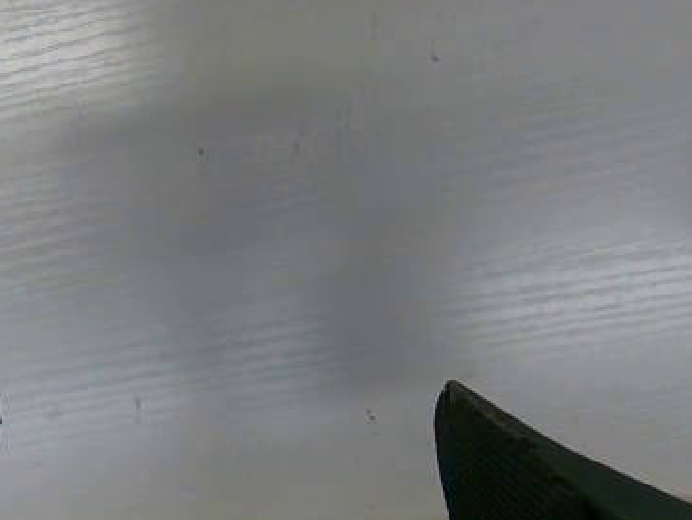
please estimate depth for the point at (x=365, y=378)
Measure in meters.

Depth: 0.270 m.

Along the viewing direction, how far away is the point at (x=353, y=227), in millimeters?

Around 253 mm.

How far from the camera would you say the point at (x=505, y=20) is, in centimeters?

Around 24.5 cm.

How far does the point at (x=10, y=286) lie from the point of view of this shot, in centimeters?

23.3 cm from the camera.

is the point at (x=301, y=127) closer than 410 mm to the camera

yes

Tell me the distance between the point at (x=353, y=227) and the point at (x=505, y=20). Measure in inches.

roughly 3.1 in

